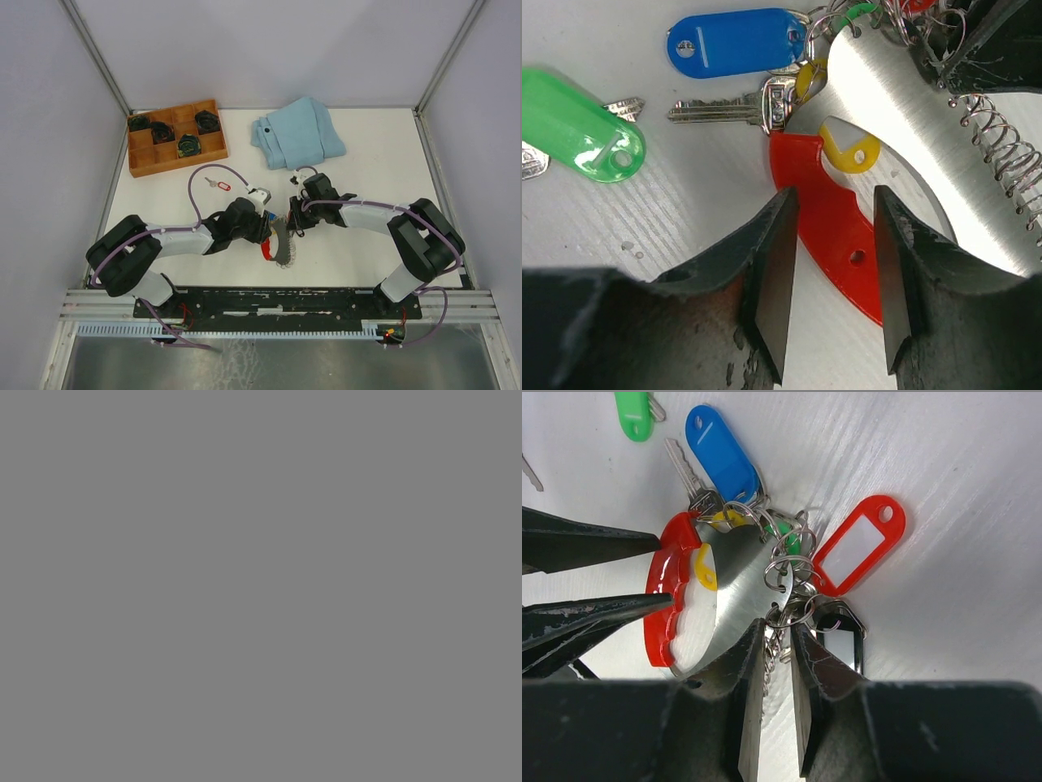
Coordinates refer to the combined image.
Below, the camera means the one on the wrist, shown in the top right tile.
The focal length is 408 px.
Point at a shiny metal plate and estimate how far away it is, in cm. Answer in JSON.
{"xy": [917, 132], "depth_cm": 16.3}
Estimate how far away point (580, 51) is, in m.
0.133
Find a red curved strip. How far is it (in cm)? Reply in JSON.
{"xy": [829, 230], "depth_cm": 15.5}
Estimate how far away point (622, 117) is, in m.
0.136
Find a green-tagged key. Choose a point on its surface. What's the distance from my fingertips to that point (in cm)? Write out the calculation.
Where the fingertips would meet: at (833, 194), depth ≈ 14.9 cm
Green-tagged key: at (569, 127), depth ≈ 12.6 cm
Ahead = object depth - fingertip depth = 12.6 - 14.9 = -2.3 cm
Right of the fingertips ≈ -8.3 cm
Down from the fingertips ≈ -2.4 cm
Total distance = sqrt(ahead^2 + right^2 + down^2) = sqrt((-2.3)^2 + (-8.3)^2 + (-2.4)^2) = 8.9 cm
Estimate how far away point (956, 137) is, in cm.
16.7
